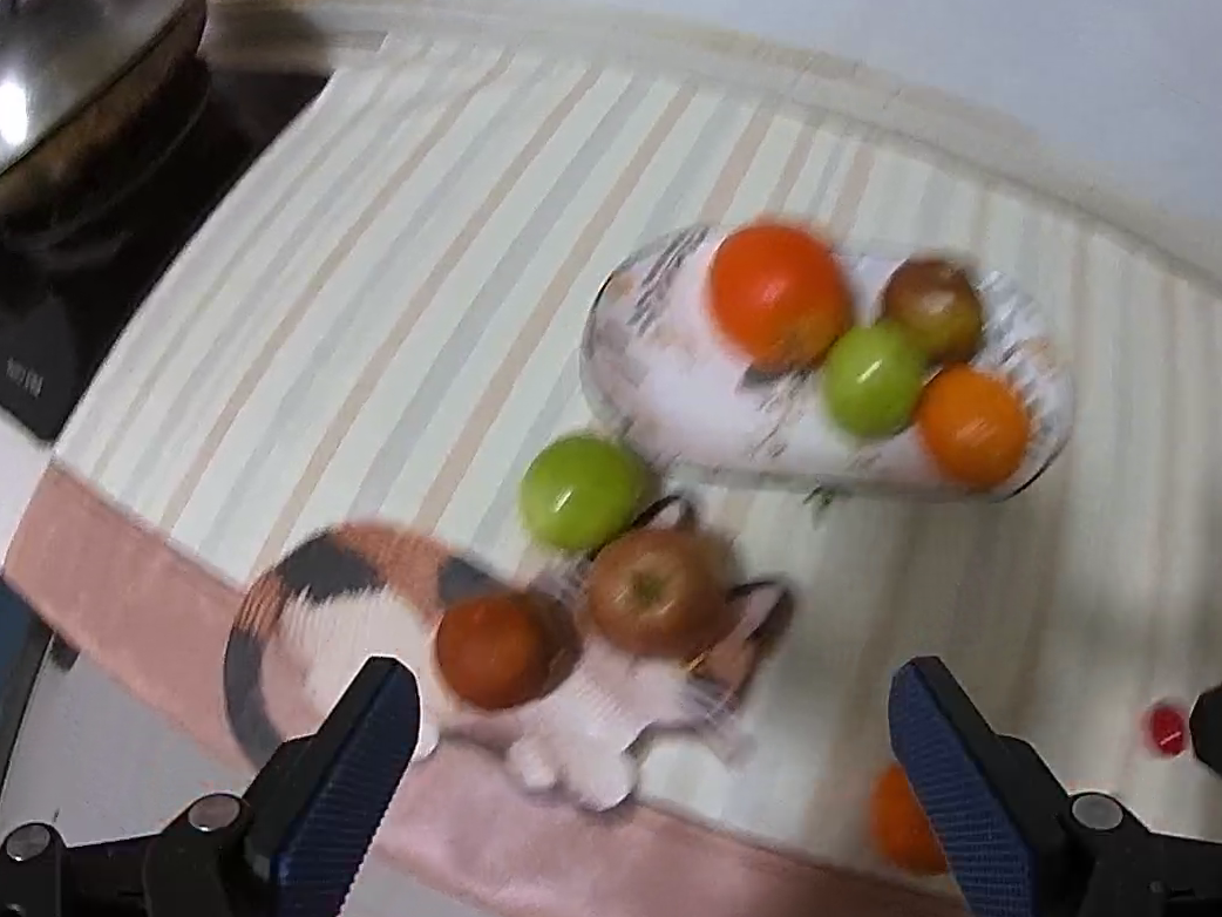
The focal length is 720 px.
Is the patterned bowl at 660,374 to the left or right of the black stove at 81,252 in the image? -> Right.
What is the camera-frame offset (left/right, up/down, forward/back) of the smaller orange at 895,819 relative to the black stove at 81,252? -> 57.4 centimetres to the right, 32.8 centimetres down and 16.4 centimetres back.
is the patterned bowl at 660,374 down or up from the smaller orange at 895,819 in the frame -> Up.
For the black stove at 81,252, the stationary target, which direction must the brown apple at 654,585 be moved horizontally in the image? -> Left.
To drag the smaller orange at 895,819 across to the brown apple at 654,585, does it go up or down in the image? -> Up.
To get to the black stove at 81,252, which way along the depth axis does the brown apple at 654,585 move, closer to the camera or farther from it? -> Farther.
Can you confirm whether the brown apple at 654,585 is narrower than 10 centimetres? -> Yes.
